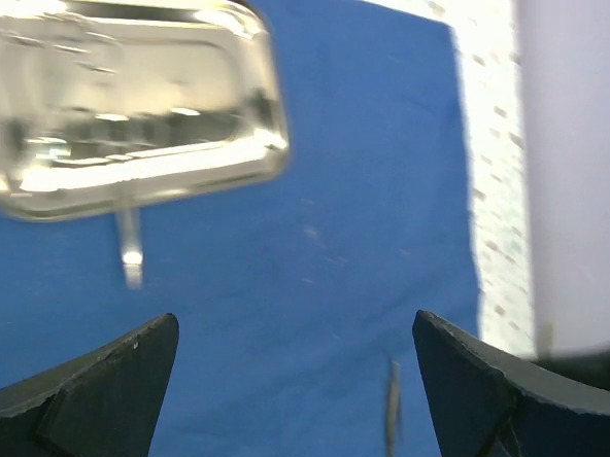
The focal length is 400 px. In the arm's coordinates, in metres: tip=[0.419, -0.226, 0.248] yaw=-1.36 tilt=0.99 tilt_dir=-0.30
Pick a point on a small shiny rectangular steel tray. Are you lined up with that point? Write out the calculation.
Small shiny rectangular steel tray: pixel (121, 107)
Going straight down, the gripper lands at: (141, 275)
Gap right in the image ≈ -0.015 m
Gap up in the image ≈ 0.133 m
Image right, in the arm's axes = (cos(yaw), sin(yaw)) = (cos(-1.36), sin(-1.36)) = (0.209, -0.978)
Image up, in the arm's axes = (-sin(yaw), cos(yaw)) = (0.978, 0.209)
Move = gap right · image right + gap up · image up = -0.015 · (0.209, -0.978) + 0.133 · (0.978, 0.209) = (0.127, 0.042) m
Target = tip + move = (0.419, -0.226) + (0.127, 0.042) = (0.546, -0.184) m
Length of the move = √(0.127² + 0.042²) = 0.134 m
Lined up (within 0.02 m)? 0.134 ≥ 0.02, so no
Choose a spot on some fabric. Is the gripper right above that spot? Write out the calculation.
Fabric: pixel (295, 278)
Going straight down, the gripper lands at: (141, 275)
Gap right in the image ≈ 0.151 m
Gap up in the image ≈ -0.009 m
Image right, in the arm's axes = (cos(yaw), sin(yaw)) = (cos(-1.36), sin(-1.36)) = (0.209, -0.978)
Image up, in the arm's axes = (-sin(yaw), cos(yaw)) = (0.978, 0.209)
Move = gap right · image right + gap up · image up = 0.151 · (0.209, -0.978) + (-0.009) · (0.978, 0.209) = (0.023, -0.150) m
Target = tip + move = (0.419, -0.226) + (0.023, -0.150) = (0.442, -0.376) m
Length of the move = √(0.023² + (-0.150)²) = 0.152 m
Lined up (within 0.02 m)? 0.152 ≥ 0.02, so no
